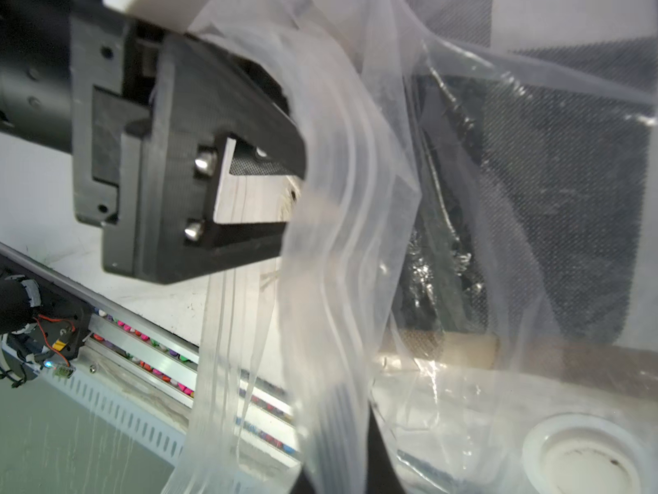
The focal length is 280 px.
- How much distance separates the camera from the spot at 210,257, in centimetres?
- 10.4 cm
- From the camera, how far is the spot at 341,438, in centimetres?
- 7.0 cm
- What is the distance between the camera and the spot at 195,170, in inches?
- 3.6 in
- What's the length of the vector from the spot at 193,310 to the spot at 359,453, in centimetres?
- 29.9 cm
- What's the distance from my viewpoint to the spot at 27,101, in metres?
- 0.102 m
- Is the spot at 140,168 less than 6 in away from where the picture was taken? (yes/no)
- Yes
